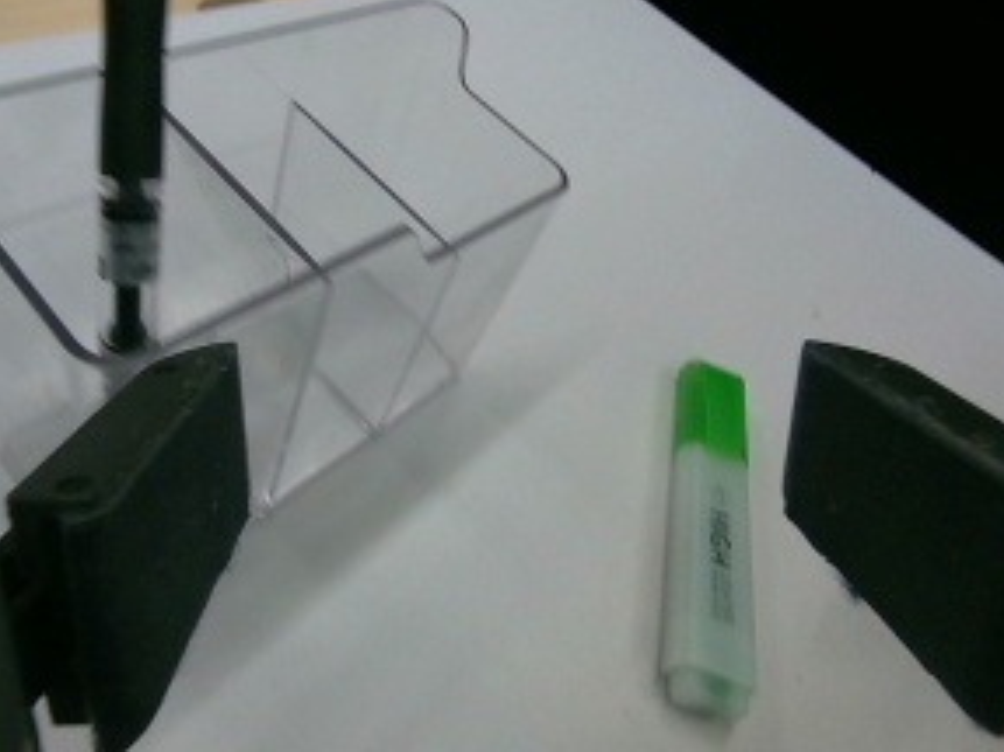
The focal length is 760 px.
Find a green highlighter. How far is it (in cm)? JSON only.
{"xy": [708, 645], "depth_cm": 20.5}
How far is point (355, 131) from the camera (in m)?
0.209
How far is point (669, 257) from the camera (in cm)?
33.5
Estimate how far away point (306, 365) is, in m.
0.150
